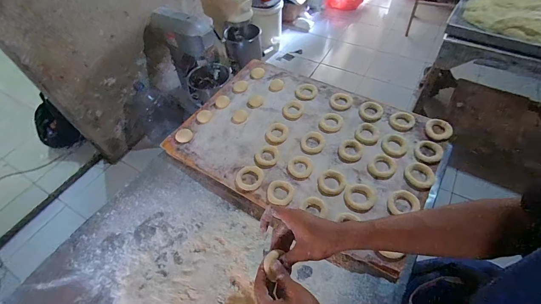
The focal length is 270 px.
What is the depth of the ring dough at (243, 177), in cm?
61.3
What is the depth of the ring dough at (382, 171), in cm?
59.9
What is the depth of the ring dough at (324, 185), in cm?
59.0
